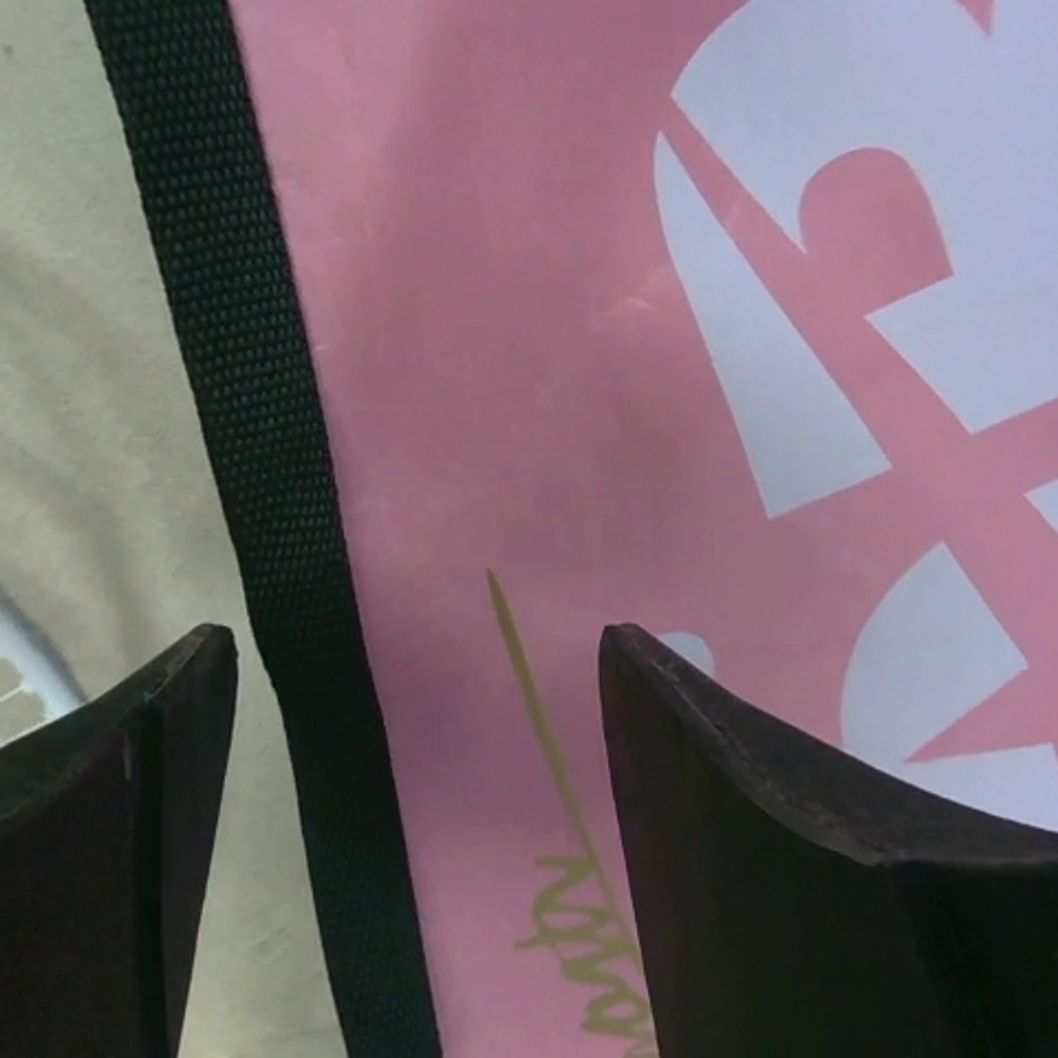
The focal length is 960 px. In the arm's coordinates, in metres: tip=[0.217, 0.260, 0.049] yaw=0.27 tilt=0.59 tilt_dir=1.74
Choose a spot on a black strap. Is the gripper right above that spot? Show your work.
Black strap: at (247, 353)
Spot straight below the gripper: (412, 602)
Offset right in the image ≈ -0.024 m
Offset up in the image ≈ 0.043 m
Image right, in the arm's axes = (cos(yaw), sin(yaw)) = (cos(0.27), sin(0.27)) = (0.964, 0.267)
Image up, in the arm's axes = (-sin(yaw), cos(yaw)) = (-0.267, 0.964)
Move = offset right · image right + offset up · image up = -0.024 · (0.964, 0.267) + 0.043 · (-0.267, 0.964) = (-0.035, 0.035) m
Target = tip + move = (0.217, 0.260) + (-0.035, 0.035) = (0.182, 0.295) m
Length of the move = √((-0.035)² + 0.035²) = 0.049 m
Lined up (within 0.02 m)? 0.049 ≥ 0.02, so no
